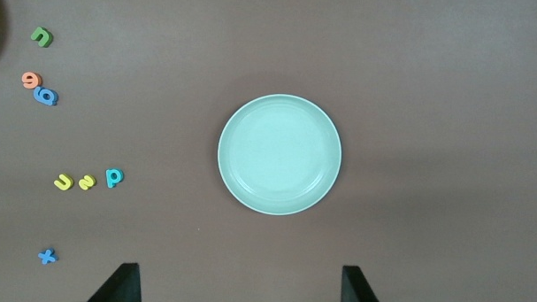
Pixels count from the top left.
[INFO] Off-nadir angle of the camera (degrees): 11
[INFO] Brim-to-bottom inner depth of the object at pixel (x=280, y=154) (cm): 1.7
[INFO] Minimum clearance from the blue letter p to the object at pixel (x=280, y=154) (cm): 16.4
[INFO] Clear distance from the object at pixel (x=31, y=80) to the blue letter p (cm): 17.0
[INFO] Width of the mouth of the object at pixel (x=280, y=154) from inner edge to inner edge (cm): 18.8
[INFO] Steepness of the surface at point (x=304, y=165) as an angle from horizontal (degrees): 1
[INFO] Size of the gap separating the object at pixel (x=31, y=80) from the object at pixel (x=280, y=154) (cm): 30.0
